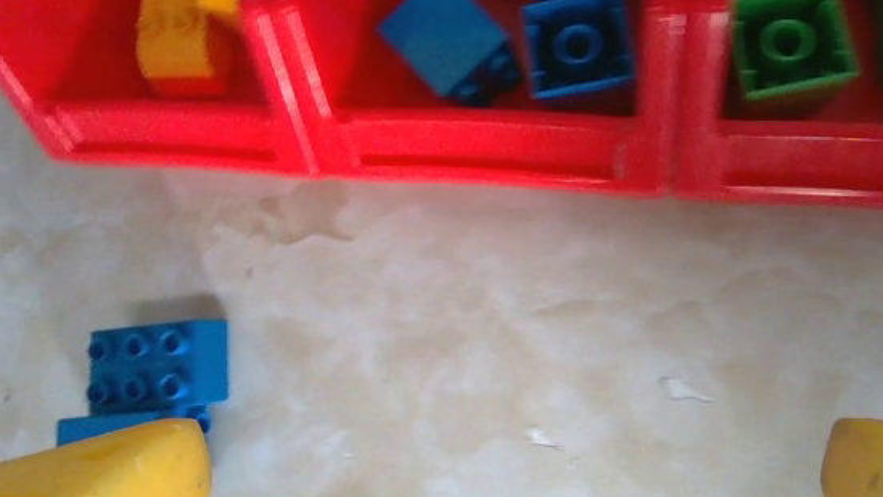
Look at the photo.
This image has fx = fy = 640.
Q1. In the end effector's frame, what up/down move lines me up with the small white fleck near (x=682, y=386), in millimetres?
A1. Down: 78 millimetres

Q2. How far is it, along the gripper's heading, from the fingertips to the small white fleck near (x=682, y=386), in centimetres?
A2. 10 centimetres

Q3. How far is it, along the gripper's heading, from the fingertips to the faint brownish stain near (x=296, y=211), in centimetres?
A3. 17 centimetres

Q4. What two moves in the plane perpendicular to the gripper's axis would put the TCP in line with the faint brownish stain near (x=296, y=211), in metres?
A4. Left: 0.09 metres and down: 0.04 metres

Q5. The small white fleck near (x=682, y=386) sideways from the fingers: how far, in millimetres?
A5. Right: 59 millimetres

